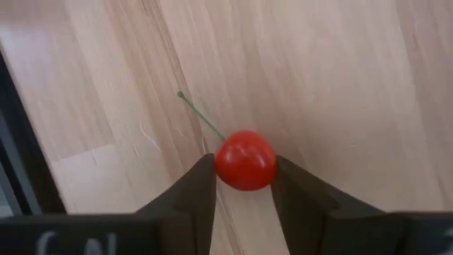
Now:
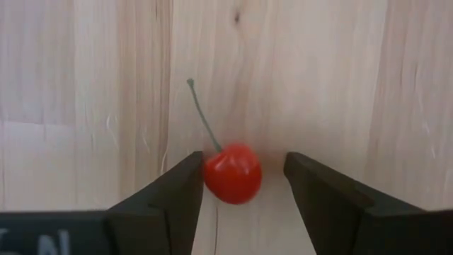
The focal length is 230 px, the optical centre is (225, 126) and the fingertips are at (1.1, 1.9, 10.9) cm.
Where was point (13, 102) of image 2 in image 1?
[60, 141]
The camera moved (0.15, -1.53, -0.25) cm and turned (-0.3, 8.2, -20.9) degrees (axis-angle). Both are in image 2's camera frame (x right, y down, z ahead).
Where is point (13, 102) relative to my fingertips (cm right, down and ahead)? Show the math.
In image 1: (60, 141)
Lens distortion: small
Corrected for the turn = (60, 141) rotated by (0.3, -8.2, 20.9) degrees = (11, 68)
Shift in y = 68 - 102 = -34 px
Pixels from centre = 68 - 126 = -58 px
Depth = (focal length * move down - pixels from centre * move ahead) / shift = (230 * (-1.53) - (-58) * (-0.25)) / (-34) = (-351.9 - 14.5) / (-34) = -366.4 / (-34) = 10.8 cm
Right of the camera = (x - centre x) * depth / focal length = (13 - 225) * 10.8 / 230 = -10.0 cm
Down from the camera = (y - centre y) * depth / focal length = (102 - 126) * 10.8 / 230 = -1.1 cm
From the fingertips = (right, down, depth) - fingertips = (-10.0, -1.1, 10.8) - (1.1, 1.9, 10.9) = (-11.1, -3.0, -0.1) cm
Between the fingers? no
